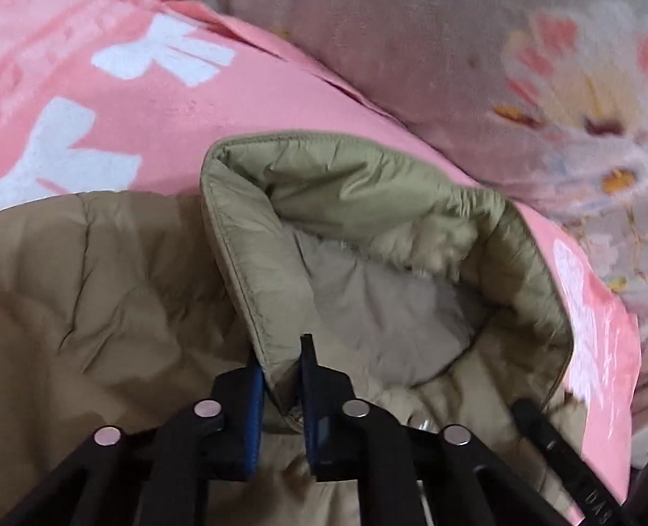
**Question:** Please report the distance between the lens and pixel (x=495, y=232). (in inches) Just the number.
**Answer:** 8

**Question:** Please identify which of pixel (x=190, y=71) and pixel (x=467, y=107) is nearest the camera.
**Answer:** pixel (x=190, y=71)

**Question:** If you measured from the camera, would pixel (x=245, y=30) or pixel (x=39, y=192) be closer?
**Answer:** pixel (x=39, y=192)

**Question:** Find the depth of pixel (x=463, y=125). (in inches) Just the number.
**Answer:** 12

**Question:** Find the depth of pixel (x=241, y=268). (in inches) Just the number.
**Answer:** 4

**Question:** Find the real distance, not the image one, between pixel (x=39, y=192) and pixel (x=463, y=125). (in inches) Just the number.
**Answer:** 14

